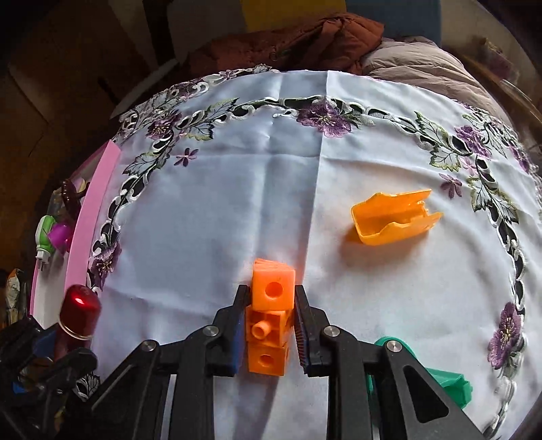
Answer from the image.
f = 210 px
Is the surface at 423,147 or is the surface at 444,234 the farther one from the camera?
the surface at 423,147
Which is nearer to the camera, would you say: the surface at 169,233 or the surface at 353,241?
the surface at 353,241
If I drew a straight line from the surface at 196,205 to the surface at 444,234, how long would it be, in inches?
8.1 inches
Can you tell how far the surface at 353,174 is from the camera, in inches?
6.1 inches
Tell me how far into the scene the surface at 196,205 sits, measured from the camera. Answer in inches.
6.6 inches
